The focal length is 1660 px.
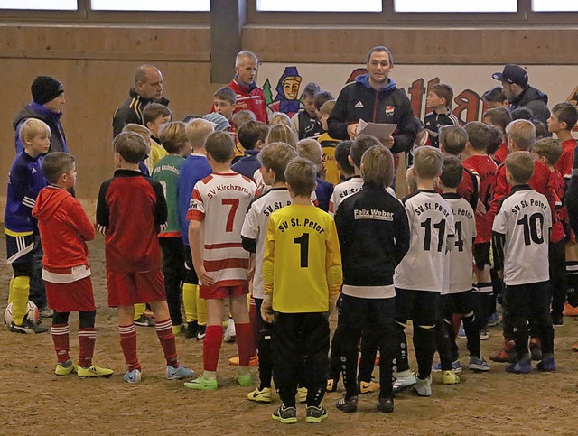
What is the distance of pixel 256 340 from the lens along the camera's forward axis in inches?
426

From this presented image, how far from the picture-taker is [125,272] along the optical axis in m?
10.3

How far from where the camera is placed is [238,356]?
34.9 ft

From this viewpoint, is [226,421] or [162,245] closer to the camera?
[226,421]

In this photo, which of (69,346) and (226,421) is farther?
(69,346)

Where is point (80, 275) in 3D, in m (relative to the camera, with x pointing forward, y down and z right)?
(10.71, 0.37, -1.35)

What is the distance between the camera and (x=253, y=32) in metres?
21.1

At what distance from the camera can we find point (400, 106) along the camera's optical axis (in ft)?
44.2

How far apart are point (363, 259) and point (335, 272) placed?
0.20m

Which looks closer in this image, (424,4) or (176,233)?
(176,233)

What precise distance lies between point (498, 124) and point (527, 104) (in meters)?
1.97

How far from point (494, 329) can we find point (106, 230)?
3862 mm

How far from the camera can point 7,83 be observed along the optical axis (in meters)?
21.7

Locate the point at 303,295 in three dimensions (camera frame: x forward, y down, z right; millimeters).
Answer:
(8938, 419, 80)

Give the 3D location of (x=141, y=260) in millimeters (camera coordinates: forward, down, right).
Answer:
(10330, 265, -920)

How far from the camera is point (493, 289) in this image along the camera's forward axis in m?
13.2

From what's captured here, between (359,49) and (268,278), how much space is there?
474 inches

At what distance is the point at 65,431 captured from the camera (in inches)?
354

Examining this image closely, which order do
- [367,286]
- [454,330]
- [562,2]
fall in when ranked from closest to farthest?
[367,286]
[454,330]
[562,2]

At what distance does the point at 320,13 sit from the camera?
2141 cm

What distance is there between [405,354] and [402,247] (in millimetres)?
1122

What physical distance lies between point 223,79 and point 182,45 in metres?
0.72

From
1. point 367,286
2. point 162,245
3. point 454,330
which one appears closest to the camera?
point 367,286
